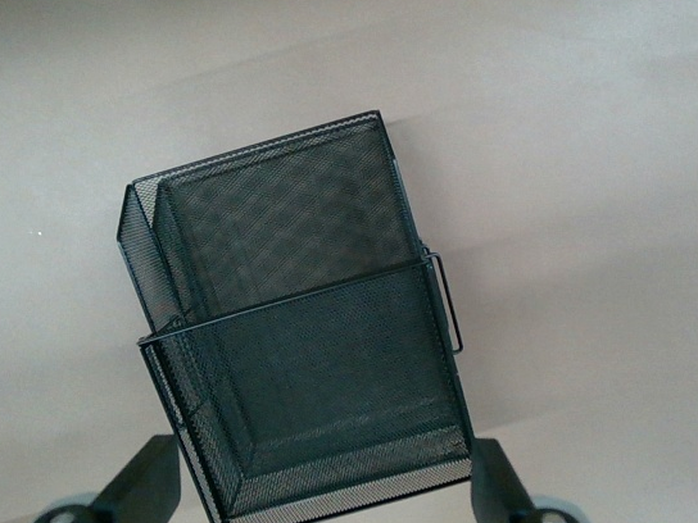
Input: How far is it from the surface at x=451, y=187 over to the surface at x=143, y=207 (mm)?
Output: 311 millimeters.
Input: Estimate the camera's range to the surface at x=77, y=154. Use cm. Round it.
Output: 54 centimeters.
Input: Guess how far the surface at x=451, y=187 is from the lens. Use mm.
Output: 533 millimeters.
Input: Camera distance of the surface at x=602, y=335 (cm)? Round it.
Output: 55 centimeters.
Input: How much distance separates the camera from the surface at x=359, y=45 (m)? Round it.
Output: 0.51 meters.
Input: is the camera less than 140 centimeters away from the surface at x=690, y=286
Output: Yep.
